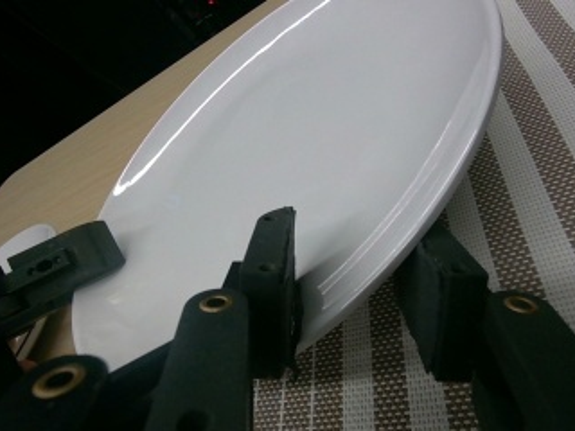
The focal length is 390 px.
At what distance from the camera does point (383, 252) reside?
0.083m

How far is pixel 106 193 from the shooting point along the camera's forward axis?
1.228ft

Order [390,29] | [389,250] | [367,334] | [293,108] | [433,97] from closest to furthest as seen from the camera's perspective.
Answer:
[389,250] → [433,97] → [367,334] → [390,29] → [293,108]

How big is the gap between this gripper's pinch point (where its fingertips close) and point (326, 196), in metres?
0.031

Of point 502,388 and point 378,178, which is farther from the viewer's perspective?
point 378,178

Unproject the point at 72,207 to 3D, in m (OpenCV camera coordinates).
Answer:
(-0.215, -0.008, 0.405)

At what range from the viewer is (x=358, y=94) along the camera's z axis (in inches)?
6.36

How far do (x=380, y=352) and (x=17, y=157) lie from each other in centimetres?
161.8

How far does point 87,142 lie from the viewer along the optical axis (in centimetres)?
52.2

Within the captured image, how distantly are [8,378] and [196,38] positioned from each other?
6.524ft

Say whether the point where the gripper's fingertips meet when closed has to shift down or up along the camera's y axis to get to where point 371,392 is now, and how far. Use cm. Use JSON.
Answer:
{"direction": "down", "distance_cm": 5.1}

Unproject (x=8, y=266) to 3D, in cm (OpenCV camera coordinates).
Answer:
(-24.9, 4.6, 36.3)

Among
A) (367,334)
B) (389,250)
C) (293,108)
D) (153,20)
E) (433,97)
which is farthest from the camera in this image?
(153,20)

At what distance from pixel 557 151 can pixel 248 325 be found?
131mm

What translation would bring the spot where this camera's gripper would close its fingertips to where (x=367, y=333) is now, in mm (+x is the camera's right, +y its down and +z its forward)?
(13, 35, 26)

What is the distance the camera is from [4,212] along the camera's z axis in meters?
0.558

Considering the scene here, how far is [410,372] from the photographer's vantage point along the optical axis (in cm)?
12.1

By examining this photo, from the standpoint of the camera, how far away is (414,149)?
0.107m

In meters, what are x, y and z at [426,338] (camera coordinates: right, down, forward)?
(0.027, 0.024, 0.073)

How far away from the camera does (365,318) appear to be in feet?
0.463

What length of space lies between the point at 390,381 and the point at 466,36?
10.6 centimetres

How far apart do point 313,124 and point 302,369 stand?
0.102m

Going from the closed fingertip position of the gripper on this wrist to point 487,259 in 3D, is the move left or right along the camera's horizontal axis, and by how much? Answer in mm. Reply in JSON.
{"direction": "right", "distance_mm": 52}

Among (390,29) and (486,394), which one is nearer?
(486,394)

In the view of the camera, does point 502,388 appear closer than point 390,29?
Yes

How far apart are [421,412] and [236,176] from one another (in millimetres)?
131

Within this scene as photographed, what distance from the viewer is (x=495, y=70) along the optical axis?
8.0 centimetres
